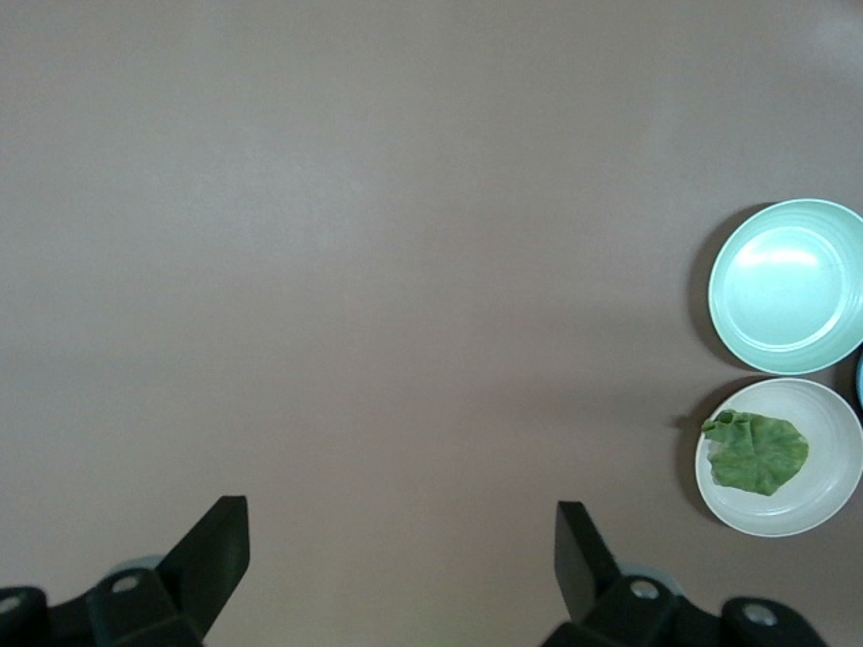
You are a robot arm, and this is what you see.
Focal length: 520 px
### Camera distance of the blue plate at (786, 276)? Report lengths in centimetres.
Roughly 59 cm from the viewpoint.

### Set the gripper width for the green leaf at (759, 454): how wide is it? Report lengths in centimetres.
Around 10 cm, I'd say.

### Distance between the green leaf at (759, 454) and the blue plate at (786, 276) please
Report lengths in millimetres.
They're about 211 mm apart.

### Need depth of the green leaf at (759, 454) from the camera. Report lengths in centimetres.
The camera is 61 cm from the green leaf at (759, 454).

